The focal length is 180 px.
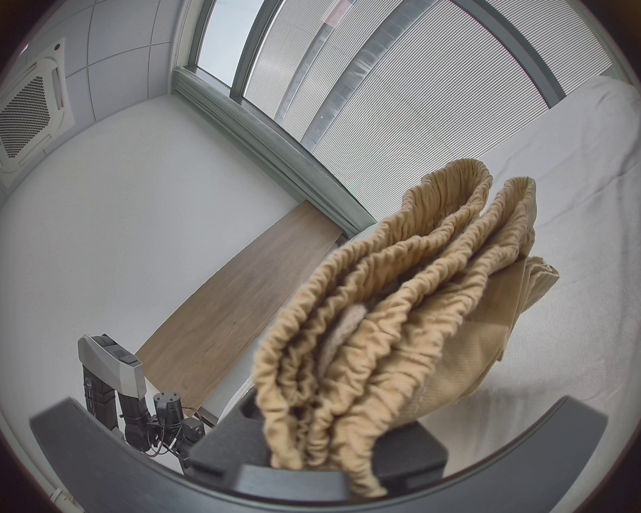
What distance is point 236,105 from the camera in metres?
1.068

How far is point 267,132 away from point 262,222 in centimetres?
65.8

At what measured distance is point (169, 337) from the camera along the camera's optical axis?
0.646 metres

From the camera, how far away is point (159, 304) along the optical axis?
0.705 meters

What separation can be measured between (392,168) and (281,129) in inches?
35.00

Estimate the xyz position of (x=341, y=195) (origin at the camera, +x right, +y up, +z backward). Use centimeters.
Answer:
(14.6, 42.8, -122.2)

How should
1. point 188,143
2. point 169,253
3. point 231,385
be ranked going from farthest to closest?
point 188,143, point 169,253, point 231,385

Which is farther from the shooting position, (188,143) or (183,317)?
(188,143)

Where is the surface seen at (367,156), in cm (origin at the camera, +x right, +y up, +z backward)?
(30.3, 64.5, -105.4)

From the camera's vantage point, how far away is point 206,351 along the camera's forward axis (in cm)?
70.4

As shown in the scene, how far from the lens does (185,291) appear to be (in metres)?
0.799

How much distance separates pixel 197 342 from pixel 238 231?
0.693 meters

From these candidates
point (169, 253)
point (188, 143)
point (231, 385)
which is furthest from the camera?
point (188, 143)

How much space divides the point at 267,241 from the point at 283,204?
0.398 meters

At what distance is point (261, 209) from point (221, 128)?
36.65 inches

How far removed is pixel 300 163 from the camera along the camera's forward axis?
3.815 feet

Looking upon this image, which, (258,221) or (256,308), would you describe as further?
(258,221)

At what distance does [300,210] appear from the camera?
1.320 m

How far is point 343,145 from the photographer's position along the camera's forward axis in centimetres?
109.0

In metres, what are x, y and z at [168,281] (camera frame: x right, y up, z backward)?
(-0.807, -0.131, -0.772)

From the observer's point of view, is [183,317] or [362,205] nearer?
[183,317]

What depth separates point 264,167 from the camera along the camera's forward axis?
133.2 cm

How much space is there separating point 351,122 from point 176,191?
1224 millimetres
